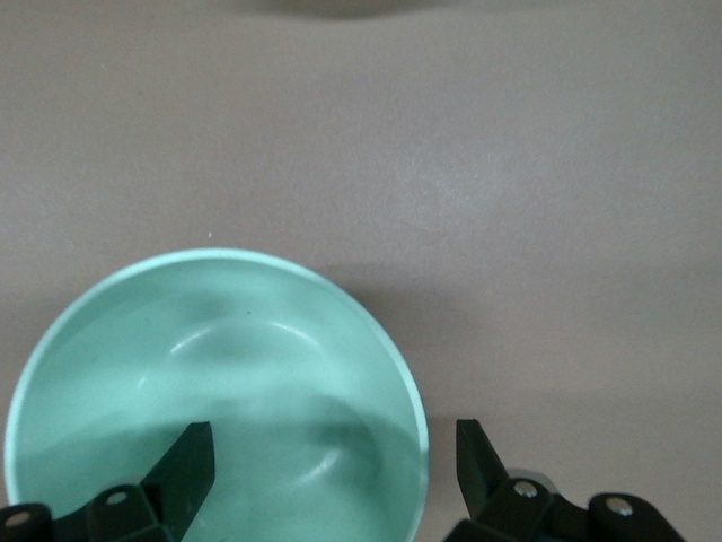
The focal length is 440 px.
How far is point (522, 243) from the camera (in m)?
0.184
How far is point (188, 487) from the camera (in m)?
0.129
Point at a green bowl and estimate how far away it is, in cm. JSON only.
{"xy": [237, 339], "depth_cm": 17.7}
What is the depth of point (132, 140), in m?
0.181
